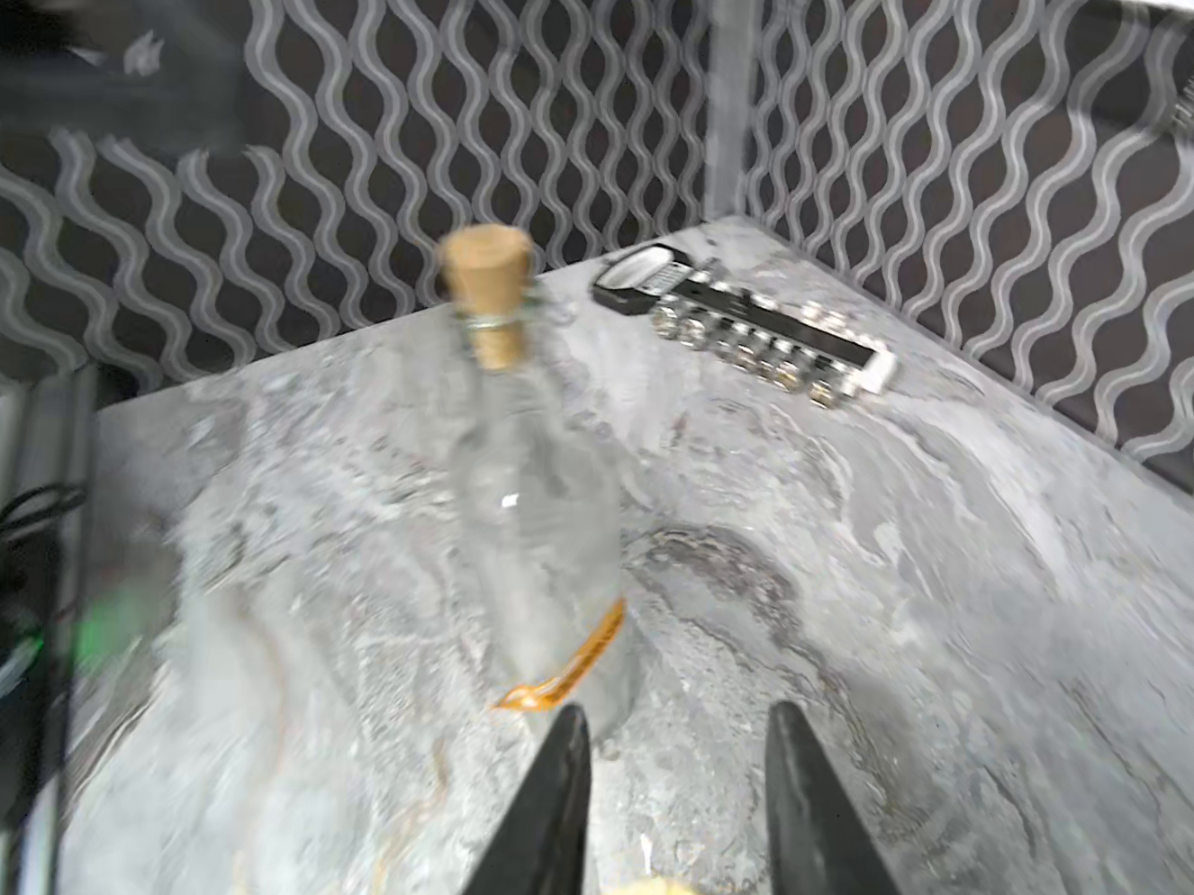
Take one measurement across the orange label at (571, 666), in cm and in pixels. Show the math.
Physical size ≈ 6.1 cm
Opposite edges: (519, 711), (624, 622)
Apparent size = √((624 − 519)² + (711 − 622)²) = 138 px
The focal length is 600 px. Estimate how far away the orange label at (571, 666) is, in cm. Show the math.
Distance = focal length × physical size / apparent size = 600 × 6.1 / 138 = 26.5 cm
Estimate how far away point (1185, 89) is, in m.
0.43
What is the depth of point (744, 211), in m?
0.88
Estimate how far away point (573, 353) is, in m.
0.59
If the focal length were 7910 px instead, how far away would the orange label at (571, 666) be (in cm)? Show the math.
Distance = focal length × physical size / apparent size = 7910 × 6.1 / 138 = 349.6 cm
